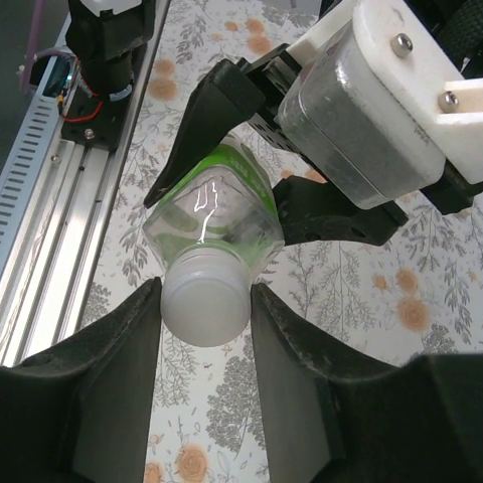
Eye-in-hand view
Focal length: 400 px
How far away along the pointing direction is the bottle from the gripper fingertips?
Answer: approx. 26 mm
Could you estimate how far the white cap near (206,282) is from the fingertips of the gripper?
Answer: approx. 16 mm
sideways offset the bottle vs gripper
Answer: right: 3 mm
